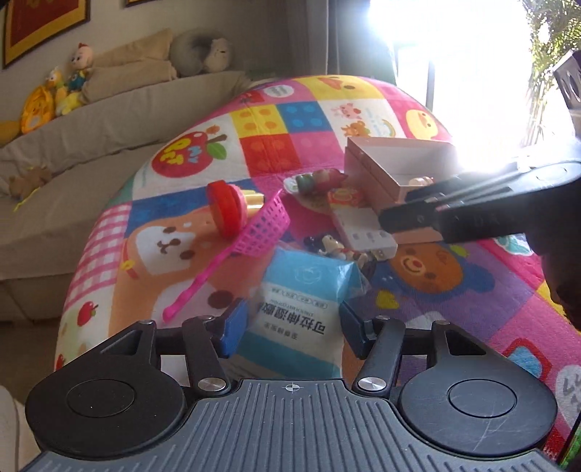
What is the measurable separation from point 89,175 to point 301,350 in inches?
40.96

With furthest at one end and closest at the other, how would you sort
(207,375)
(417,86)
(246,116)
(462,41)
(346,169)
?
1. (417,86)
2. (462,41)
3. (246,116)
4. (346,169)
5. (207,375)

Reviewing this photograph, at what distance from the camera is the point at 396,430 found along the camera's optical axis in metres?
0.04

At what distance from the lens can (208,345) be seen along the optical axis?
0.261ft

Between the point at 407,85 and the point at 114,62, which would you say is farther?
the point at 407,85

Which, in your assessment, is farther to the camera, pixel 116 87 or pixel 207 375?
pixel 116 87

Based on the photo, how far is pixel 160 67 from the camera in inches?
36.58

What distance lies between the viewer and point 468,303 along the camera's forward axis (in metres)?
0.20

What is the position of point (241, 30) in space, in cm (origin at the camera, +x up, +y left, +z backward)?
(105.5, 25.1, -105.5)

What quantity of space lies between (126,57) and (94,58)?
0.22m

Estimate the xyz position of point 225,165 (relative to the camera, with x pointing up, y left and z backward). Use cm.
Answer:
(12.5, 11.0, -43.5)

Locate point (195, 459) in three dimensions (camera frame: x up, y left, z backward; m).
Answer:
(-0.041, 0.018, -0.036)

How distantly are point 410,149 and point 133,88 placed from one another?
114.7 centimetres

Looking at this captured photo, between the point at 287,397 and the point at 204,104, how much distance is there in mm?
1206

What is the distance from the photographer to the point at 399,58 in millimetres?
2587

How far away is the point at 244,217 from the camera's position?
27.2cm

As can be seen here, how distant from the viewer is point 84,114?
865 mm

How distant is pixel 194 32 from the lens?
955 millimetres

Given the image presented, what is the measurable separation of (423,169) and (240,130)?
339 mm

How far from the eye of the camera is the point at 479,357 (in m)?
0.06

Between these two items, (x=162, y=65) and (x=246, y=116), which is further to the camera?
(x=162, y=65)

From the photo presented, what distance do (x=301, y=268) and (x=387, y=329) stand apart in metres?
0.10

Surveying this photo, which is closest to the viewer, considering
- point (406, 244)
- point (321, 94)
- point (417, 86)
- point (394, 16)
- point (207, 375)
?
point (207, 375)
